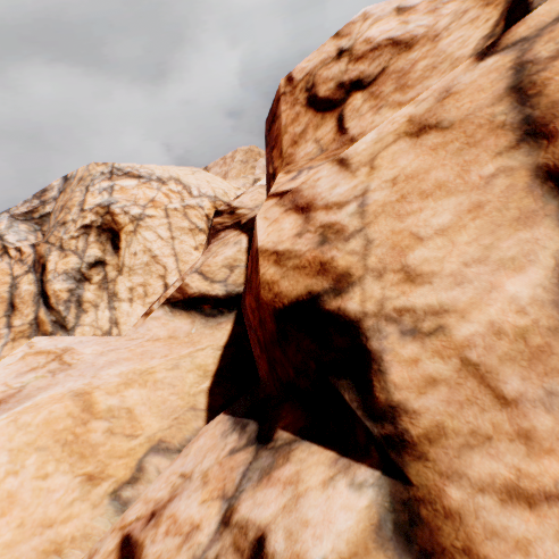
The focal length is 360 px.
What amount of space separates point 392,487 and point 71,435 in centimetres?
441

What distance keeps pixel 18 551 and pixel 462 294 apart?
5.13 meters

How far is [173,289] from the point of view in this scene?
10080mm

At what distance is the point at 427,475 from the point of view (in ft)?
7.08

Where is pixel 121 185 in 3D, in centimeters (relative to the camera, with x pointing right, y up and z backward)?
(-836, 498, -1864)

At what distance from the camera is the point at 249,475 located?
2852 millimetres

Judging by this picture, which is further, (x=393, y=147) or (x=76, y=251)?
(x=76, y=251)

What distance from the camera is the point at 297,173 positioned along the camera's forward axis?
505cm

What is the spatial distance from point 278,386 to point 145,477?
237cm

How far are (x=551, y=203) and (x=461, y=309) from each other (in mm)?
836

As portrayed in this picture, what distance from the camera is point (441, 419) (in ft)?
7.26

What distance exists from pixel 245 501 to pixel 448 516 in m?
1.32

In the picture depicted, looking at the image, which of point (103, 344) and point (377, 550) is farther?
point (103, 344)

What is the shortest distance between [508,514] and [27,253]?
20.5m

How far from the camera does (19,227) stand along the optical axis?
19.7 m

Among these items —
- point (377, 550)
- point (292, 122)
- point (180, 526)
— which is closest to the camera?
point (377, 550)

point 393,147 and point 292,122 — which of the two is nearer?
point 393,147

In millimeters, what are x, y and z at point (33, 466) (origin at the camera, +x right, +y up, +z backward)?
(-3089, -2328, -4494)

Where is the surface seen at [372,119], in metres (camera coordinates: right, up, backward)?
(1.21, 2.11, -4.78)

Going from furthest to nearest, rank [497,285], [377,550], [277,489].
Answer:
[277,489] → [497,285] → [377,550]

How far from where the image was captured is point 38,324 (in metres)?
16.0

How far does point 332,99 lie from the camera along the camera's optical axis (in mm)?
5716

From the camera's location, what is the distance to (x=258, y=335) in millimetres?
3759
